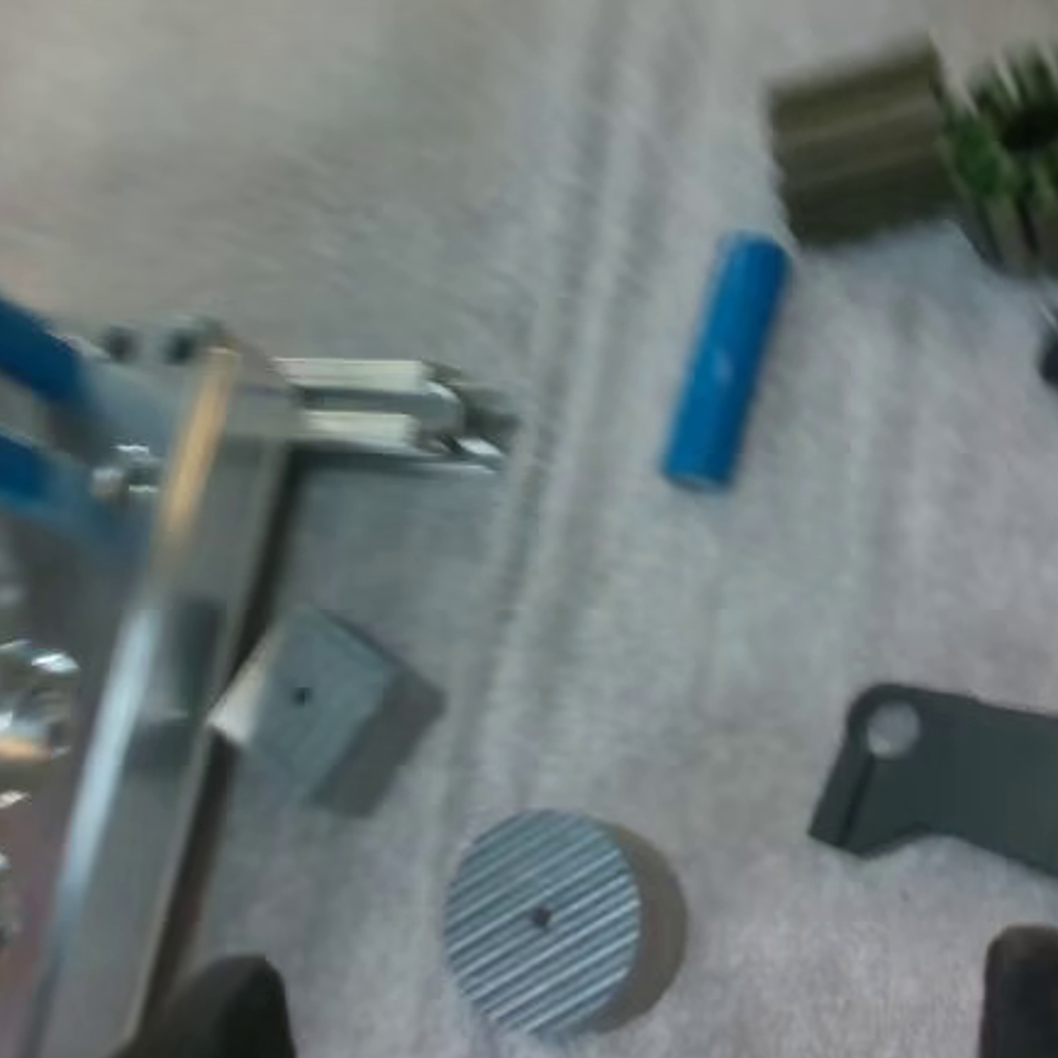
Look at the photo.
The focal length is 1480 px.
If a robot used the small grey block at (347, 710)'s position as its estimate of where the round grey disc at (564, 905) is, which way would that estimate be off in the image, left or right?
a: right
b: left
b
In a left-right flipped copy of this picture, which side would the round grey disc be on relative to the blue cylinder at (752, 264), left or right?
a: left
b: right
b
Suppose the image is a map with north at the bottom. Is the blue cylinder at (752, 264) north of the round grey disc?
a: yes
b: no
b
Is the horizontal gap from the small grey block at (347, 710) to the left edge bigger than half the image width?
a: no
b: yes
a
